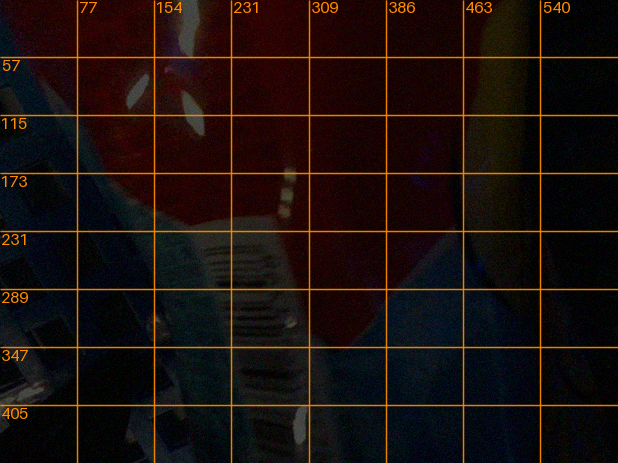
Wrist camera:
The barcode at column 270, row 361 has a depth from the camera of 7 cm.
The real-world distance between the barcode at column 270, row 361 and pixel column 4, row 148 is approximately 8 cm.
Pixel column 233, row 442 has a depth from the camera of 7 cm.
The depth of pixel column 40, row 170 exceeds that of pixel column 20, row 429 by 3 cm.
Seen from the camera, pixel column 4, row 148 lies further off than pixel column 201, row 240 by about 4 cm.
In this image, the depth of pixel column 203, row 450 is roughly 8 cm.
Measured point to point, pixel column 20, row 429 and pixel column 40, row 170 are 6 cm apart.
